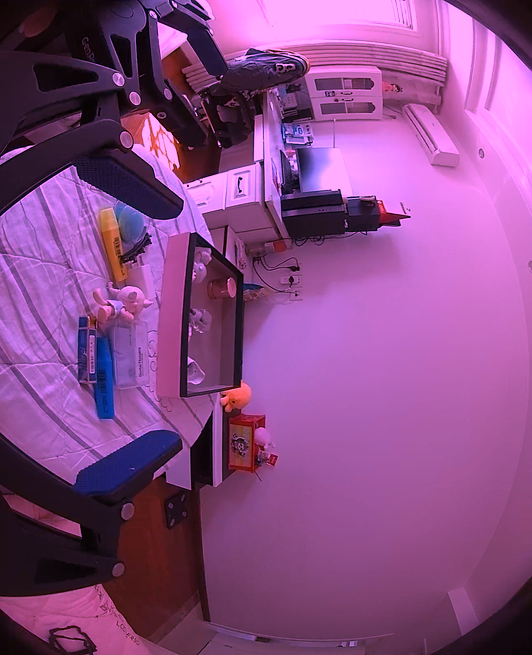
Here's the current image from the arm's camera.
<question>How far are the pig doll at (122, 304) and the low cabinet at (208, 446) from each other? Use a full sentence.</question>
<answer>The pig doll at (122, 304) and the low cabinet at (208, 446) sit about 119.9 centimeters from each other.</answer>
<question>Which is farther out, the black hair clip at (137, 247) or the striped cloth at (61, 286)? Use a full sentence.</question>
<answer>Between the striped cloth at (61, 286) and the black hair clip at (137, 247), the one that lies farther from the camera is the black hair clip.</answer>
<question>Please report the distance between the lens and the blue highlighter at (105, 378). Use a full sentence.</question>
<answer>Relative to the camera, the blue highlighter at (105, 378) sits at a depth of 27.1 centimeters.</answer>
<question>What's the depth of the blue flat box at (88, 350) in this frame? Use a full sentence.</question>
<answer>The distance from the camera to the blue flat box at (88, 350) comes out to 24.9 centimeters.</answer>
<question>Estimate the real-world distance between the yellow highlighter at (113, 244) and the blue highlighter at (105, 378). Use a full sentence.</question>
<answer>The 3D distance between the yellow highlighter at (113, 244) and the blue highlighter at (105, 378) comes to 17.6 centimeters.</answer>
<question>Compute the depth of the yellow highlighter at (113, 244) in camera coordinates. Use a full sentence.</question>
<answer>The yellow highlighter at (113, 244) sits 29.1 centimeters from the camera.</answer>
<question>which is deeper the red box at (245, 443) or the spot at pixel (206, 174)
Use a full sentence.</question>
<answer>Checking the red box at (245, 443) against the spot at pixel (206, 174), the farther from the camera turns out to be the spot at pixel (206, 174).</answer>
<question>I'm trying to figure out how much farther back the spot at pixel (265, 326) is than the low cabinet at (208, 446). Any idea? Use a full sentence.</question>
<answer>The depth of the spot at pixel (265, 326) exceeds that of the low cabinet at (208, 446) by 39.6 centimeters.</answer>
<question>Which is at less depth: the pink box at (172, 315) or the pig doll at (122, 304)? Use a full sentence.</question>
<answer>Between the pink box at (172, 315) and the pig doll at (122, 304), the one more in the foreground is the pig doll.</answer>
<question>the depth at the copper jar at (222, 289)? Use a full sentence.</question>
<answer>The distance between the lens and the copper jar at (222, 289) is 55.8 centimeters.</answer>
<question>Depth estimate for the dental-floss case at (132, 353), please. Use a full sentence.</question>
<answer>In camera coordinates, the dental-floss case at (132, 353) has a depth of 30.4 centimeters.</answer>
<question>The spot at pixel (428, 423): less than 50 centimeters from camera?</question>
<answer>no</answer>
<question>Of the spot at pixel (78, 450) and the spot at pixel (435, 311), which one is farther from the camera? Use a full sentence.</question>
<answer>Of the spot at pixel (435, 311) and the spot at pixel (78, 450), the one sitting further away is the spot at pixel (435, 311).</answer>
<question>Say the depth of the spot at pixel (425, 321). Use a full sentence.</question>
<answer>Along the camera's viewing axis, the spot at pixel (425, 321) is 134.8 centimeters out.</answer>
